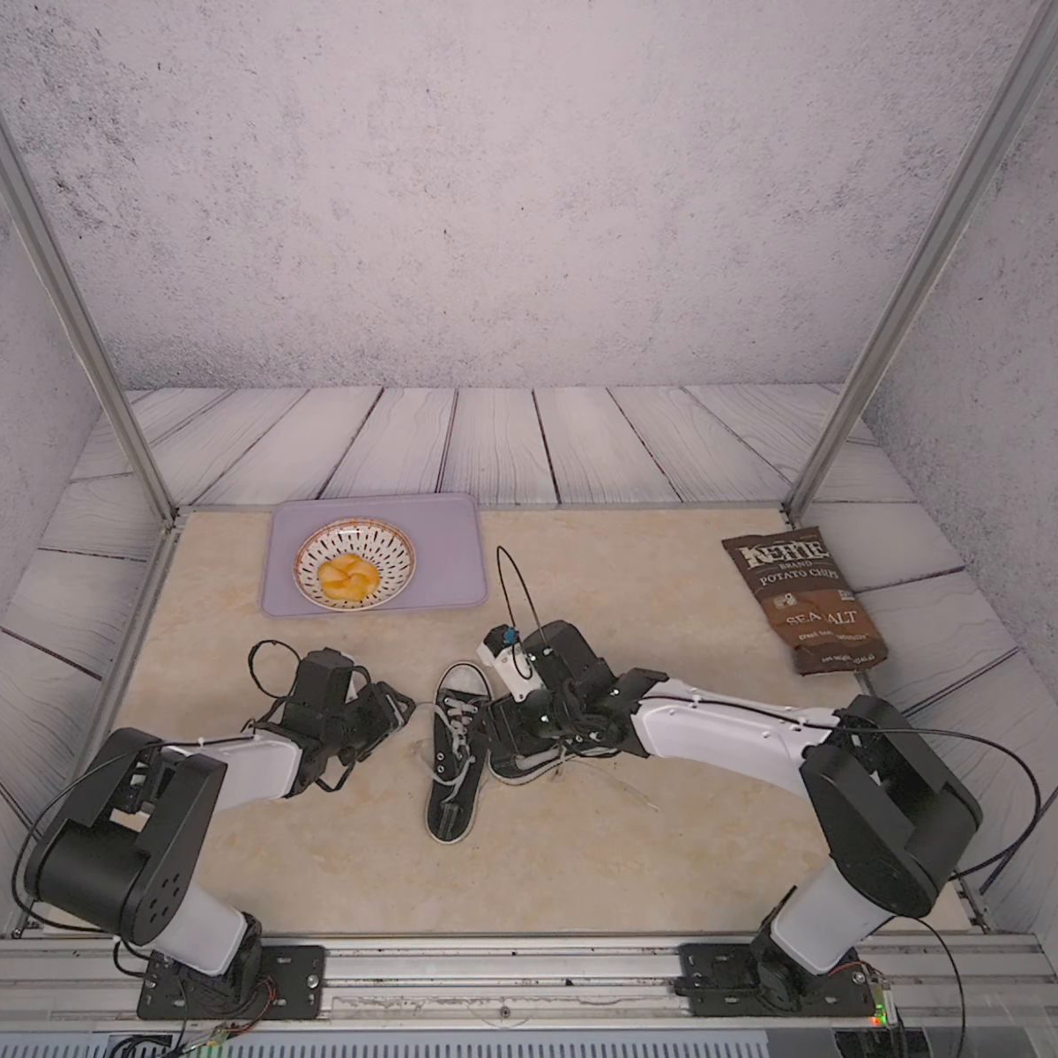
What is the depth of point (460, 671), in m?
0.967
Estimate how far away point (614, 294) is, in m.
0.961
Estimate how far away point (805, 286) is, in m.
0.953
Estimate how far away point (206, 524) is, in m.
1.227
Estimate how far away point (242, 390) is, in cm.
108.3
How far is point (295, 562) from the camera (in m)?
1.109
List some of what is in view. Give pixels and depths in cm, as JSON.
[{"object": "yellow bread roll", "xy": [345, 577], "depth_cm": 108.2}, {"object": "lavender tray", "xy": [391, 549], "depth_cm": 115.2}, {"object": "brown potato chips bag", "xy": [828, 632], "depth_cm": 102.1}, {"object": "aluminium front rail", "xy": [368, 981], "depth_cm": 75.7}, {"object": "patterned ceramic bowl", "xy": [345, 563], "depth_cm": 110.6}]
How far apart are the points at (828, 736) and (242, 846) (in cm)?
69.0
